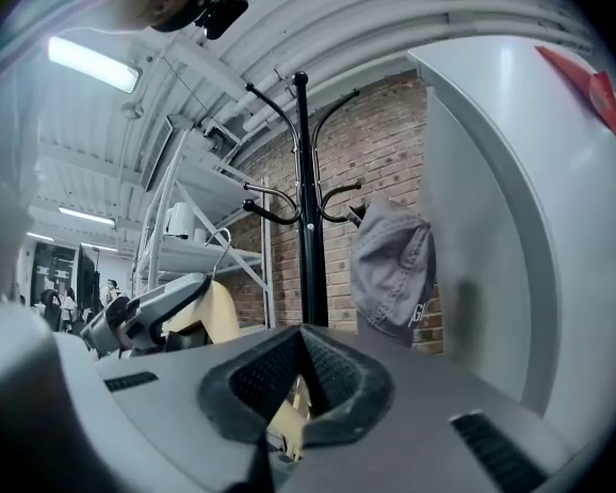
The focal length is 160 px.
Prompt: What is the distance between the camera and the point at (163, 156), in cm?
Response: roughly 125.1 centimetres

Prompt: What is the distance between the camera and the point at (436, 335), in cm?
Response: roughly 53.4 centimetres

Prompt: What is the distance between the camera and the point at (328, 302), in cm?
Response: roughly 81.0 centimetres

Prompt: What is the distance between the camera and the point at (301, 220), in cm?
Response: roughly 33.0 centimetres

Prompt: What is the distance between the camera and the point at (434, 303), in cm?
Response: roughly 57.0 centimetres

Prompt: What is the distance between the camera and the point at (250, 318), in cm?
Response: roughly 109.6 centimetres

